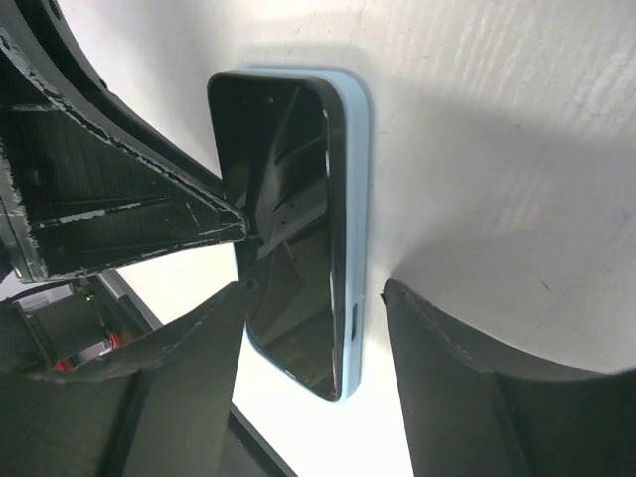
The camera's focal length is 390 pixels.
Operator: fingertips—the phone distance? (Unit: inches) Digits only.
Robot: 2.4
